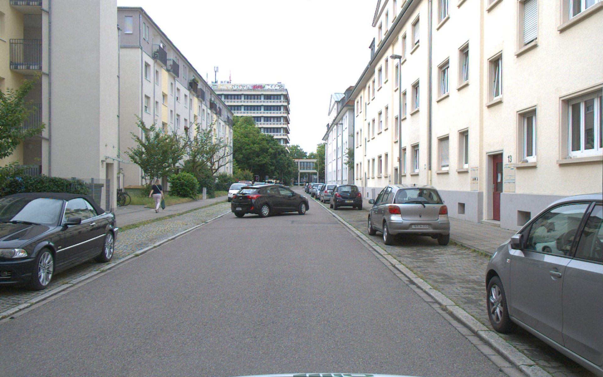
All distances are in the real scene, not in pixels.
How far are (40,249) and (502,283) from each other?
6.58 m

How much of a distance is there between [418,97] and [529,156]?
497 inches

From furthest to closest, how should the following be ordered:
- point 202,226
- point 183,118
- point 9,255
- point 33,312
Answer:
1. point 183,118
2. point 202,226
3. point 9,255
4. point 33,312

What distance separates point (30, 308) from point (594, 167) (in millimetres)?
10900

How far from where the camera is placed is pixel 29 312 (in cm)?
641

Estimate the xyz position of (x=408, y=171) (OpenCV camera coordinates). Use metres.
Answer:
(5.60, -0.76, 27.83)

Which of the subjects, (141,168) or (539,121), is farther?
(141,168)

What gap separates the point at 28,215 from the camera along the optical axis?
9.38m

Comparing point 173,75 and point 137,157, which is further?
point 173,75

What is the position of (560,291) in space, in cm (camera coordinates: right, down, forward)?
(205, 81, 409)

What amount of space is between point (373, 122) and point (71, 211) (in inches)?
1362

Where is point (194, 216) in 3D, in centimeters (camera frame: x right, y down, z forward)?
(-543, 143, 2466)

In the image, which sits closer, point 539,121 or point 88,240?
point 88,240

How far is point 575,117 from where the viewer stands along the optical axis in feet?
40.2

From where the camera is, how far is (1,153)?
1422 cm

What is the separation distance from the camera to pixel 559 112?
12.4 meters

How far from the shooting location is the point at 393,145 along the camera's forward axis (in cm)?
3270

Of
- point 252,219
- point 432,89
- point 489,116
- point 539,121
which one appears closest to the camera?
point 539,121

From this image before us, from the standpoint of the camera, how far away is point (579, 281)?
12.4 feet

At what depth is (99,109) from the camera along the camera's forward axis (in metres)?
23.1

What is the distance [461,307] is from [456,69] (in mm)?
15647

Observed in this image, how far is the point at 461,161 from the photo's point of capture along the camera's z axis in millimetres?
19926

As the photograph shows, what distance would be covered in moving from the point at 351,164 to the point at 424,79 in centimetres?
3317
